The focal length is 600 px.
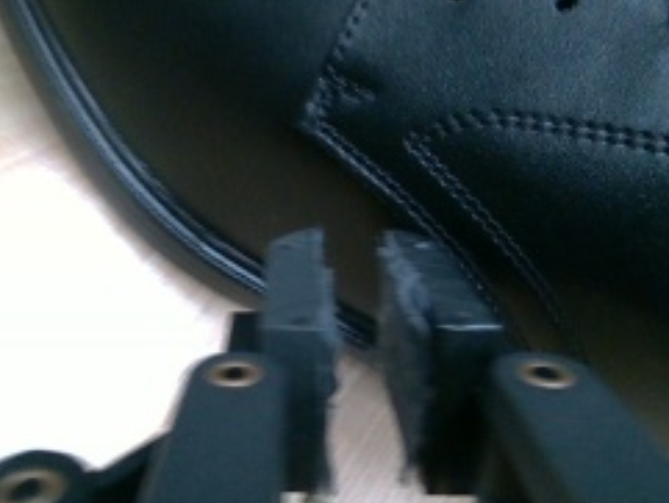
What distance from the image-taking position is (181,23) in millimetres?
120

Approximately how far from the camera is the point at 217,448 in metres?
0.059

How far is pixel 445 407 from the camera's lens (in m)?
0.081

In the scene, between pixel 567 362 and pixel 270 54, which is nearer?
pixel 567 362

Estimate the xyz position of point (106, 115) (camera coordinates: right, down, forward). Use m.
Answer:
(-0.053, -0.032, 0.137)

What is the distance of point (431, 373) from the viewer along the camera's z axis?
7.9cm

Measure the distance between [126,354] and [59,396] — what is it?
0.017 metres

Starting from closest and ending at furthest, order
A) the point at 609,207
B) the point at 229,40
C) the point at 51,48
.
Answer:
the point at 609,207 < the point at 229,40 < the point at 51,48

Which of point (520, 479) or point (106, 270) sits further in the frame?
point (106, 270)

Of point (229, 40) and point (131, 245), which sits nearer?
point (229, 40)

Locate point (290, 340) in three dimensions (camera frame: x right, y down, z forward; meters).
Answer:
(-0.006, 0.011, 0.076)

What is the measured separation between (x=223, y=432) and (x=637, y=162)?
0.234ft

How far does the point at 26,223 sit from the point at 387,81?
0.299 feet

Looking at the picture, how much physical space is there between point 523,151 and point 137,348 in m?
0.094

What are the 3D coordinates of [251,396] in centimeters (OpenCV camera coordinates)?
(-1.0, 1.6, 6.7)

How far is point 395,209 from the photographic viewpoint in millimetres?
106

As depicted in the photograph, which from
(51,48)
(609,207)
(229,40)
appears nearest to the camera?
(609,207)

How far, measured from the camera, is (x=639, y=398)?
9.3 cm

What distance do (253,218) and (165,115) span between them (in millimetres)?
29

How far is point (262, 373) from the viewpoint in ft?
0.235

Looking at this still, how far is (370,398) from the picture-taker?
15.5 cm

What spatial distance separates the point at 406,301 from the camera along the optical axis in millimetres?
86

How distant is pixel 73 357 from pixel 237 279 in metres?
0.041
